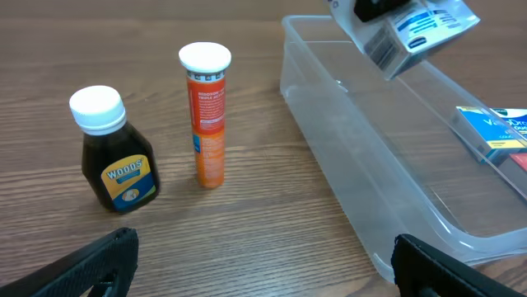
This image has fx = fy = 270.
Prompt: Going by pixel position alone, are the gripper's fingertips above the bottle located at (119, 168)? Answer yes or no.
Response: no

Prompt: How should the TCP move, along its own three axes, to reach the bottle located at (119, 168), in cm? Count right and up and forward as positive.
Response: (-10.8, -2.8, 10.1)

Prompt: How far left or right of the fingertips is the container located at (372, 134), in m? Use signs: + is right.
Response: 0.083

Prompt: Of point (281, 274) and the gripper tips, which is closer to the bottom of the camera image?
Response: point (281, 274)

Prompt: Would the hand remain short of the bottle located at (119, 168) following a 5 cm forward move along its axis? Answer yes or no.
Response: yes

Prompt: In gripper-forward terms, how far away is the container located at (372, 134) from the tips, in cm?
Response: 11.8

